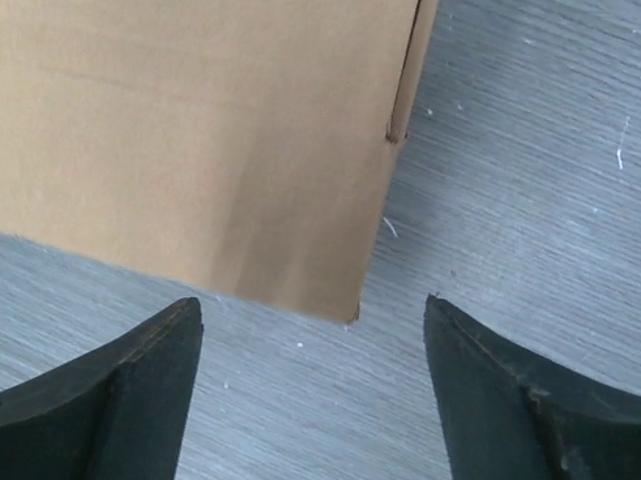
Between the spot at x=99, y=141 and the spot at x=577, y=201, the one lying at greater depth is the spot at x=577, y=201.
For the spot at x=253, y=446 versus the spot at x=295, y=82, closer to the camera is the spot at x=295, y=82.
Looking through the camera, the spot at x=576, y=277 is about 21.8 cm away.
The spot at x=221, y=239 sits 15.8 cm from the camera.
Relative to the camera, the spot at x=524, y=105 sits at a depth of 20.7 cm.
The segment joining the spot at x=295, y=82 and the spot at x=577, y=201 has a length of 13.4 cm.
